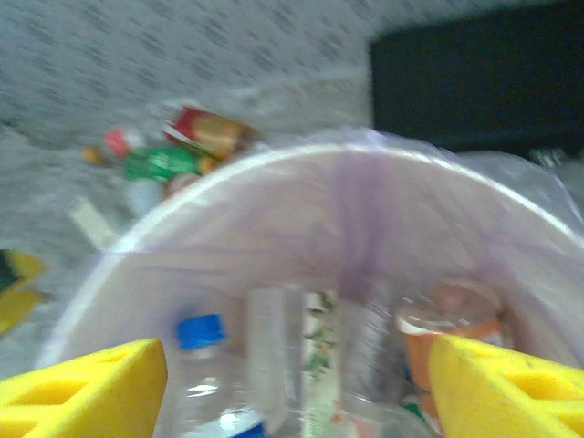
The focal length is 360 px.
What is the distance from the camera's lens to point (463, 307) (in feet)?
0.667

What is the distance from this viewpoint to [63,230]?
24.38 inches

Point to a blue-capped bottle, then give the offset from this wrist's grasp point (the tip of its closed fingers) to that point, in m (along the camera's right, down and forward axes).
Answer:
[201, 333], offset (-0.060, 0.037, 0.134)

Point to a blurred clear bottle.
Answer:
(369, 345)

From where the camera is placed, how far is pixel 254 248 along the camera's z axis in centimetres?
23.5

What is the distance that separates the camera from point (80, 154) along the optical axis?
0.686m

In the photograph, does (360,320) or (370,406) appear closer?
(370,406)

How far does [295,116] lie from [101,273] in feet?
1.484

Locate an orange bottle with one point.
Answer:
(456, 328)

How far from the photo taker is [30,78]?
0.689 meters

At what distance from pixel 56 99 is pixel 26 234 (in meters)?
0.296

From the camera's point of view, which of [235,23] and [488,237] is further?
[235,23]

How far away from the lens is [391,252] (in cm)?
25.7

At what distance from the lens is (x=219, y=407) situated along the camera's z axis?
21.2 centimetres

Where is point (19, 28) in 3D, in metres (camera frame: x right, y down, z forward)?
(-0.452, -0.315, 0.585)

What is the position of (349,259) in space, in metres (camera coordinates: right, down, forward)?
(0.045, 0.032, 0.284)

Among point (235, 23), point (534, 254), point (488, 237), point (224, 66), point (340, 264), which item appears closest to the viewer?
point (534, 254)

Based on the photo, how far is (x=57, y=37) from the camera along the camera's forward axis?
59.4cm

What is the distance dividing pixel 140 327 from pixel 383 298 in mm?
201

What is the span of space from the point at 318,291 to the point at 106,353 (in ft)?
0.609
